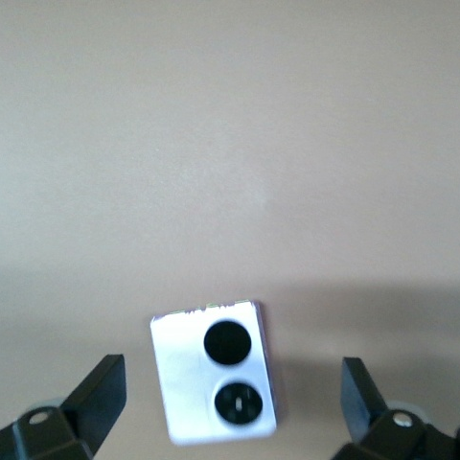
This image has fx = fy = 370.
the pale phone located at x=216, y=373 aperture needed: 7.3 cm.
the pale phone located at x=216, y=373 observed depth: 23.7 cm.
